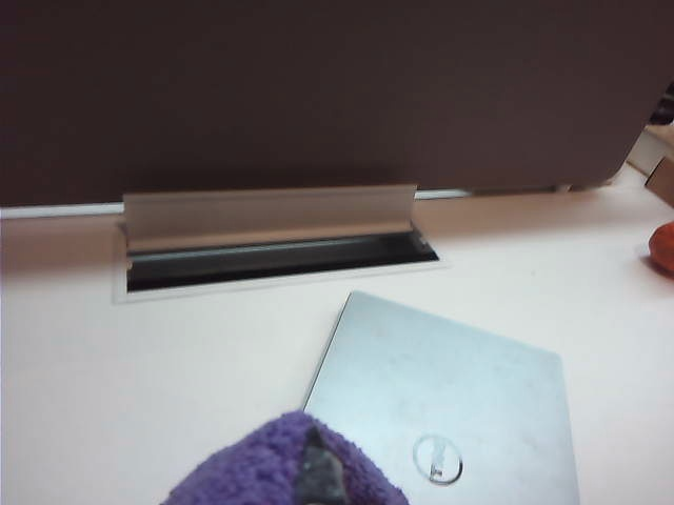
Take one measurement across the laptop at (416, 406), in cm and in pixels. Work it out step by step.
Actual size ≈ 23.0 cm
Endpoints: (317, 375), (573, 457)
Size in the image = √((573 - 317)² + (457 - 375)²) = 269 px
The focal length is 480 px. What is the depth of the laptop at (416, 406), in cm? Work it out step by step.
Depth = focal length × actual size / size in the image = 480 × 23.0 / 269 = 41.0 cm
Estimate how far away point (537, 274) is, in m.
0.654
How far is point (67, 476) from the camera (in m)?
0.349
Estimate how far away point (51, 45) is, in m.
0.455
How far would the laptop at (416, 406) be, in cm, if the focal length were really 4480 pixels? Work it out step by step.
Depth = focal length × actual size / size in the image = 4480 × 23.0 / 269 = 383.0 cm
